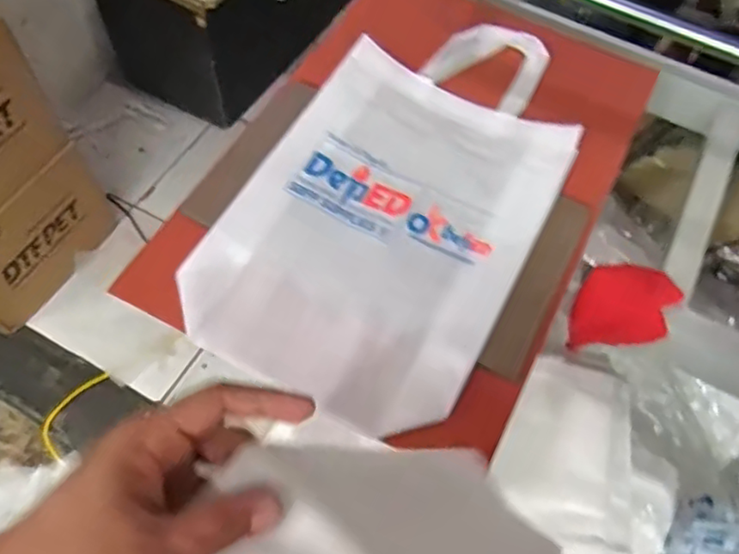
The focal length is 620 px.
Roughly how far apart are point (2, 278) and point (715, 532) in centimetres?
142.8

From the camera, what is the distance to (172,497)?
0.979 ft

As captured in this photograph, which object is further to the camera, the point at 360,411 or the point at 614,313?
the point at 614,313

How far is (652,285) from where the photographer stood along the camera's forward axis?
74.0 centimetres

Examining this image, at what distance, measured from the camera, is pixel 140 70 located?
1.769 meters

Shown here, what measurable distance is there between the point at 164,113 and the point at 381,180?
53.51 inches

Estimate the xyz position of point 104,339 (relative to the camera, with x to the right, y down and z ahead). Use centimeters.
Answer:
(-64.1, 15.1, 149.2)

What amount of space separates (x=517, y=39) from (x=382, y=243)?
0.378 meters

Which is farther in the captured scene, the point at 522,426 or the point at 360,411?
the point at 522,426

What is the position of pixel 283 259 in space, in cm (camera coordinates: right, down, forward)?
(-8.9, -1.8, 63.3)

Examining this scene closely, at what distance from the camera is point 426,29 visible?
31.78 inches

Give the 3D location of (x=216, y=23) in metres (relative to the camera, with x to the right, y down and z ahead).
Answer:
(-0.408, -0.672, 1.641)

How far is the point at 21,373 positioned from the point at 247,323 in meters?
1.154

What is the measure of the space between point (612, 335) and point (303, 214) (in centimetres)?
40.8

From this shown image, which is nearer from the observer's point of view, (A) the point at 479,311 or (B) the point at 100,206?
(A) the point at 479,311

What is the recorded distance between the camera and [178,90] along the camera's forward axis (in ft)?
5.830

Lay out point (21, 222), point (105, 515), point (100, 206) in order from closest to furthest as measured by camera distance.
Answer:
1. point (105, 515)
2. point (21, 222)
3. point (100, 206)

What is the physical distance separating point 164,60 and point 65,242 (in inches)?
22.89

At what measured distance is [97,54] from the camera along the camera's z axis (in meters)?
1.778

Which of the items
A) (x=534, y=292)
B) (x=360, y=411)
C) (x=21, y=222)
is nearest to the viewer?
(x=360, y=411)

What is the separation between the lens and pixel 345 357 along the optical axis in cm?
58.5

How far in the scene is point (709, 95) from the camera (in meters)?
0.943

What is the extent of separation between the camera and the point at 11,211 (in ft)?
4.215
